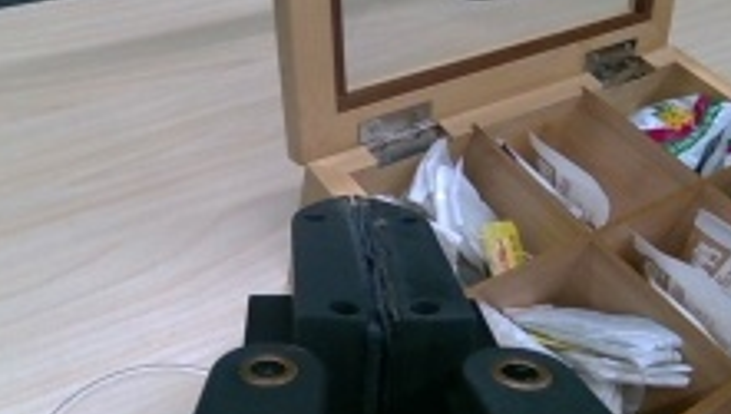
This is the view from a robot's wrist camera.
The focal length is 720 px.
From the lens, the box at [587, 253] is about 28.6 cm away.
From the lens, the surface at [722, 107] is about 37.4 cm away.
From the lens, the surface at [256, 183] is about 38.1 cm away.
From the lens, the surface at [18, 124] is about 38.5 cm away.
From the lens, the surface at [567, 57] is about 35.9 cm away.
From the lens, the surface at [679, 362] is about 25.8 cm away.
